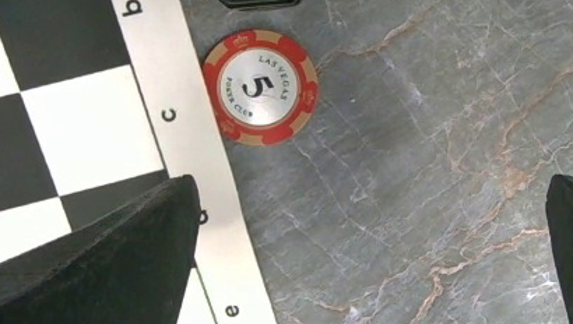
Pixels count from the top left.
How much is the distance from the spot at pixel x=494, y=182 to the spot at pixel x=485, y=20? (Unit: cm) About 6.0 cm
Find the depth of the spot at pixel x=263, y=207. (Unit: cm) About 22.2 cm
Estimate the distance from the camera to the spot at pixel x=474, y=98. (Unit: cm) About 21.2 cm
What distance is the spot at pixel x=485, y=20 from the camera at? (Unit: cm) About 20.5 cm
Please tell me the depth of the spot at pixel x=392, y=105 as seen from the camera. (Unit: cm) About 21.3 cm
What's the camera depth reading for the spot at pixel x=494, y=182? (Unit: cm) About 21.9 cm
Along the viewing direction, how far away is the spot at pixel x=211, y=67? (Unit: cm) About 20.7 cm
